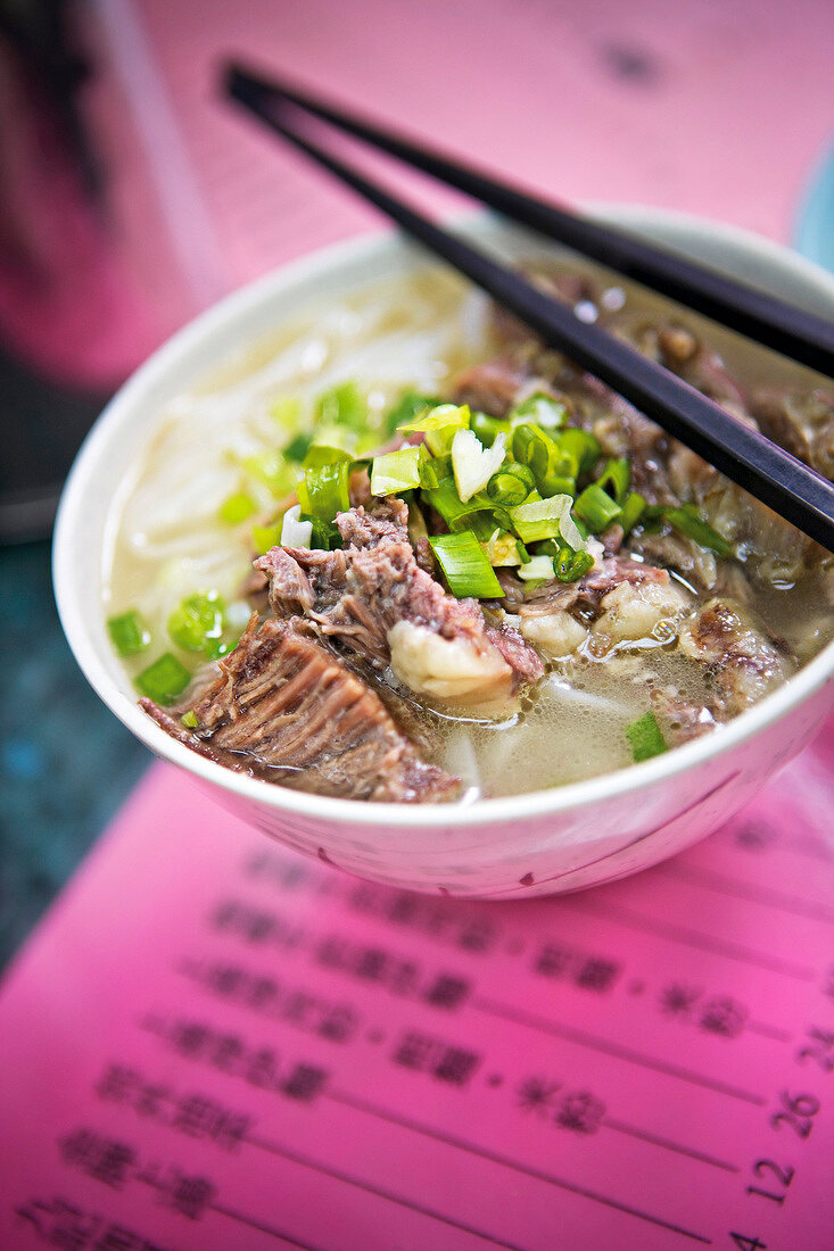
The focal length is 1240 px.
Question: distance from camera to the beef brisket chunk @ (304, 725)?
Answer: Close to 20.1 centimeters.

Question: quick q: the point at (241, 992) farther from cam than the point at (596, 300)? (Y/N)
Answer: N

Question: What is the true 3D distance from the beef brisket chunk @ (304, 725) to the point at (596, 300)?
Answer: Straight line: 12.4 centimeters.

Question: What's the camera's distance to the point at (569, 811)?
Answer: Depth: 16.8 centimeters.

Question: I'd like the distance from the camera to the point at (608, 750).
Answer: Estimated at 20.1 centimeters.

